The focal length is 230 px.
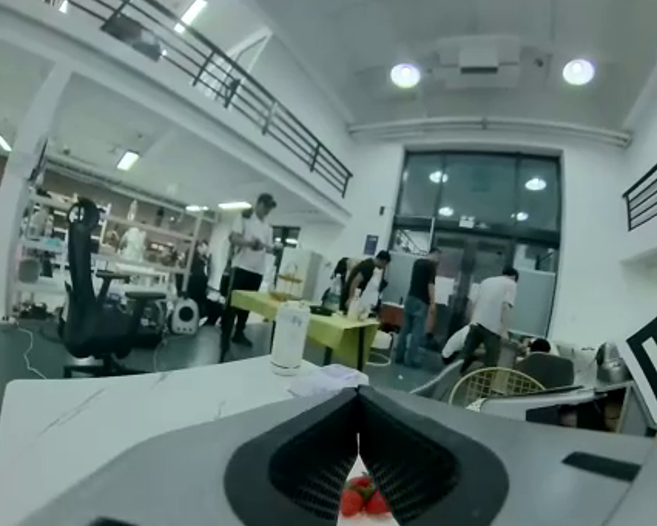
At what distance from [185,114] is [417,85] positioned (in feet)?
15.165

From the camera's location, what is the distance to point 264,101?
11.493 ft

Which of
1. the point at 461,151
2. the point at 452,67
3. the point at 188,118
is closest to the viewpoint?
the point at 188,118

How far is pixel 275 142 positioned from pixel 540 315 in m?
6.008

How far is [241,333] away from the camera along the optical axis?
2.833 metres

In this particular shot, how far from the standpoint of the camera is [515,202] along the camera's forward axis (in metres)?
4.029

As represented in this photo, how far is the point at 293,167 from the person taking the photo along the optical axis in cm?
391.4

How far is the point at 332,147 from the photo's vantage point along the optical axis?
5.313 metres

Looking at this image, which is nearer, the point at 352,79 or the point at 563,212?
the point at 563,212

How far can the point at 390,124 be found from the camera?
5009mm

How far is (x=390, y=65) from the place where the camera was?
4320mm

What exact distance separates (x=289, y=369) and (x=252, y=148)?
3.508 meters

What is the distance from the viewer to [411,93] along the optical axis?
4877 millimetres

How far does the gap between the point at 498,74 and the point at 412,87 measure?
6.939 feet

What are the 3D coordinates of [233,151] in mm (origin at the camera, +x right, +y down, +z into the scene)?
(-1352, -1568, 3052)

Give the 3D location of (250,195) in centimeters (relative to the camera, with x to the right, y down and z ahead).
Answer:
(-173.6, -150.9, 501.4)

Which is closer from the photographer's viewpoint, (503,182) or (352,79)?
(503,182)

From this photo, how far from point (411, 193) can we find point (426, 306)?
315.3 cm

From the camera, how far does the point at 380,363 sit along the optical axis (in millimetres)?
3162

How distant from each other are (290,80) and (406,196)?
361.0 centimetres

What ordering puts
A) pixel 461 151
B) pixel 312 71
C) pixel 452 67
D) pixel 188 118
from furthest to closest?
1. pixel 461 151
2. pixel 312 71
3. pixel 452 67
4. pixel 188 118

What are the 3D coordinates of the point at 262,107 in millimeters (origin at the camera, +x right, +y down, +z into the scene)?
(-1143, -2640, 3530)

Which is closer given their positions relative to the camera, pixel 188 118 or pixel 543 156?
pixel 188 118
